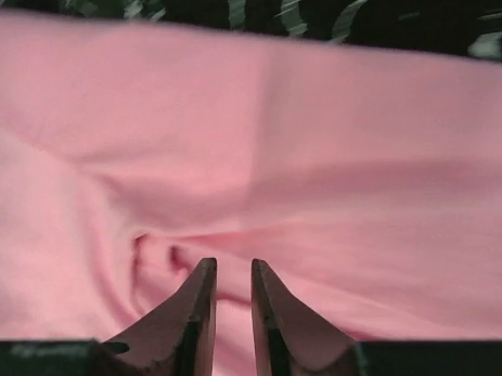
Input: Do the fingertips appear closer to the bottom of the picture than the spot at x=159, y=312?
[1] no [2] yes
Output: 1
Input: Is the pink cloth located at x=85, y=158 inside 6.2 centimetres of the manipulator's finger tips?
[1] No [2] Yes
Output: 1
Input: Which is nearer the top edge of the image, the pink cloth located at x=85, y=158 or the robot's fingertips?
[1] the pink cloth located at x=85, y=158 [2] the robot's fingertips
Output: 1
